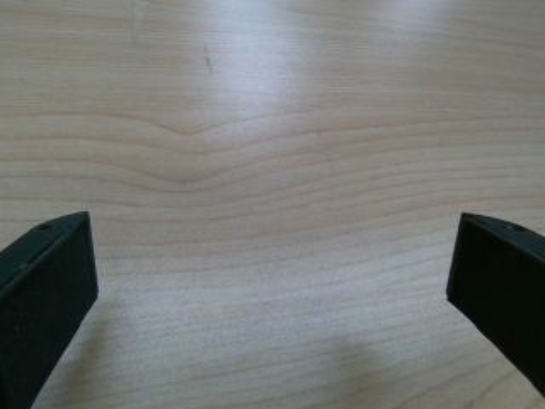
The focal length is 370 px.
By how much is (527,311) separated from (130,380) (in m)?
0.093

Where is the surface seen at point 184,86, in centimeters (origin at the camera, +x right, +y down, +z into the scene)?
(-4.0, -5.4, 16.6)

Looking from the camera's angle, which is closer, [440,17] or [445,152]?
[445,152]

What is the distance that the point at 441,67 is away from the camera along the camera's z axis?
0.718ft

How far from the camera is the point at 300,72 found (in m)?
0.189

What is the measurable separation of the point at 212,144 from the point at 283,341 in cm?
8.1

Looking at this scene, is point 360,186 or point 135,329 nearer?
point 135,329

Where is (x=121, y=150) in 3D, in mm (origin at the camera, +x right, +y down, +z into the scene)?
(-58, -21, 137)

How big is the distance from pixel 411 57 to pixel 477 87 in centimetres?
3.9

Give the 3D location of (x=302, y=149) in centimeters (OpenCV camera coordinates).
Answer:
(1.2, -2.3, 15.7)

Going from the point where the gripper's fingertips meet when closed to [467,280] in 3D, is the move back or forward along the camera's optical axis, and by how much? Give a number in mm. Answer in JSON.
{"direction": "back", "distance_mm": 22}

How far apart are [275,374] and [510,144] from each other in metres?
0.162

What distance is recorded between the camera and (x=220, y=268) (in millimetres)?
119

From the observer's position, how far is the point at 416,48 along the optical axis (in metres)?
0.226

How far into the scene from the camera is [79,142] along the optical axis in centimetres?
13.5

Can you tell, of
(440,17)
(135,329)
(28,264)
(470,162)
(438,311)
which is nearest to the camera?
(28,264)

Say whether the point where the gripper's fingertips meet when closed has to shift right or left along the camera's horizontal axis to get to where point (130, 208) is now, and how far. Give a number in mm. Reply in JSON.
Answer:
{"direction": "left", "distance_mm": 48}

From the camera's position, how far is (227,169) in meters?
0.143

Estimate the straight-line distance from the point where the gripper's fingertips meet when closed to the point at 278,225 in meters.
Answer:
0.019

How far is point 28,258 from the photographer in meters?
0.063

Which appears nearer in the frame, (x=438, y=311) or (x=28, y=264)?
(x=28, y=264)

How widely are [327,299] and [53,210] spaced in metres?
0.095

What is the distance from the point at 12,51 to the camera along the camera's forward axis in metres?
0.156

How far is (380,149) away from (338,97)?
35 mm

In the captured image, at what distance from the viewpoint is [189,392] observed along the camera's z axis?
0.097 metres

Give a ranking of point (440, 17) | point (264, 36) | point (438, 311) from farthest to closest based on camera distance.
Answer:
point (440, 17), point (264, 36), point (438, 311)

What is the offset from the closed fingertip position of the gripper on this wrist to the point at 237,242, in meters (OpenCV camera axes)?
(-0.011, 0.005, 0.012)
